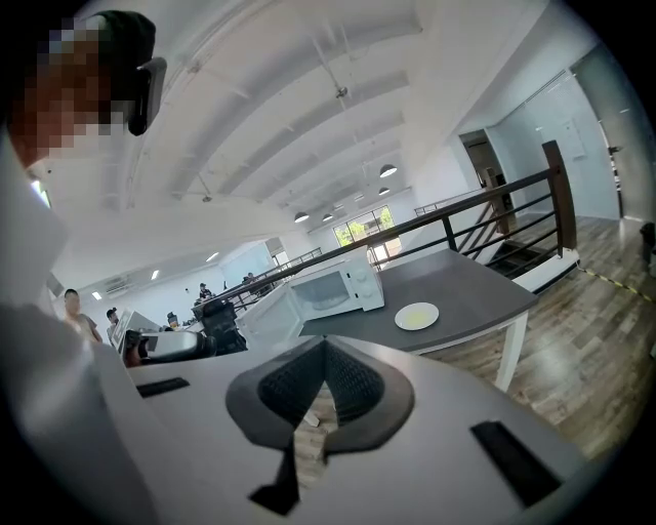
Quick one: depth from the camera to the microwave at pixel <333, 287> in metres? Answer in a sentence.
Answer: Its depth is about 0.80 m.
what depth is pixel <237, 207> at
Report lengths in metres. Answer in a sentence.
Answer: It's roughly 4.45 m from the lens.
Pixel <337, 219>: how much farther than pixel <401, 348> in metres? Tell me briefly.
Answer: Roughly 6.11 m.
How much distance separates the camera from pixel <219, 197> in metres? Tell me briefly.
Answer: 3.98 m or so.
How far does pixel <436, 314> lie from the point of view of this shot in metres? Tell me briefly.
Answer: Looks like 0.45 m.
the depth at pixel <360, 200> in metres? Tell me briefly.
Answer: Around 6.42 m.
